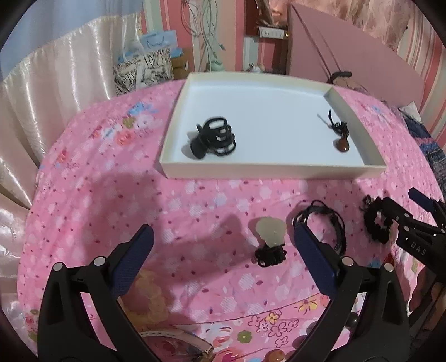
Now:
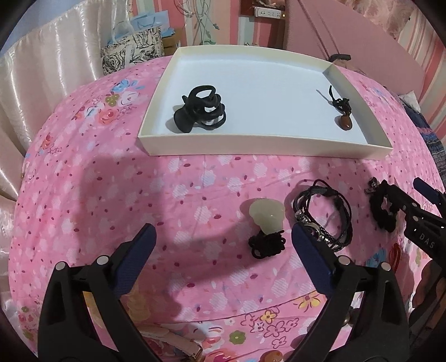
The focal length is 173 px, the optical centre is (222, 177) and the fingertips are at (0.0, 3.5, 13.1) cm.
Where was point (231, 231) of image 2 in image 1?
[240, 244]
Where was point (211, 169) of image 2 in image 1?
[223, 191]
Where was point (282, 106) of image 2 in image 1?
[285, 133]
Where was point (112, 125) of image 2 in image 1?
[130, 146]
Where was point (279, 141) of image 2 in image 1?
[282, 167]
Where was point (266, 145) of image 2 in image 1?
[270, 171]
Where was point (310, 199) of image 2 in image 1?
[308, 217]
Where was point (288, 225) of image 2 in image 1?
[289, 239]
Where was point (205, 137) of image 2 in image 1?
[218, 165]
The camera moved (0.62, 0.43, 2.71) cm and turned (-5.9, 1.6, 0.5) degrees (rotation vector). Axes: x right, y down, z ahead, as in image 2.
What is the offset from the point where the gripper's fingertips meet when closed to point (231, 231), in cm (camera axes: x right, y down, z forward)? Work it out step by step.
Match in image 1: (240, 244)
Lens distortion: small
Corrected for the turn = (240, 244) rotated by (5.9, -1.6, -0.5) degrees = (235, 224)
Disparity in y = 224 - 231 = -7 px, too small to triangulate
Depth ≈ 14.0 cm
Right of the camera = (x - centre x) × depth / focal length = (231 - 222) × 14.0 / 173 = 0.7 cm
Down from the camera = (y - centre y) × depth / focal length = (231 - 177) × 14.0 / 173 = 4.4 cm
Offset = (right, down, depth) - fingertips = (0.7, 4.4, 14.0) - (0.0, 3.5, 13.1) = (0.7, 0.9, 0.9) cm
Between the fingers? maybe
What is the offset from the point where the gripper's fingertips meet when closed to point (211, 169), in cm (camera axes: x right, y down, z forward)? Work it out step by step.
Match in image 1: (223, 191)
Lens distortion: small
Corrected for the turn = (223, 191) rotated by (5.9, -1.6, -0.5) degrees = (218, 173)
Disparity in x = 218 - 211 = 7 px, too small to triangulate
Depth ≈ 16.9 cm
Right of the camera = (x - centre x) × depth / focal length = (211 - 222) × 16.9 / 173 = -1.1 cm
Down from the camera = (y - centre y) × depth / focal length = (169 - 177) × 16.9 / 173 = -0.8 cm
Offset = (right, down, depth) - fingertips = (-1.1, -0.8, 16.9) - (0.0, 3.5, 13.1) = (-1.1, -4.3, 3.8) cm
Between the fingers? no
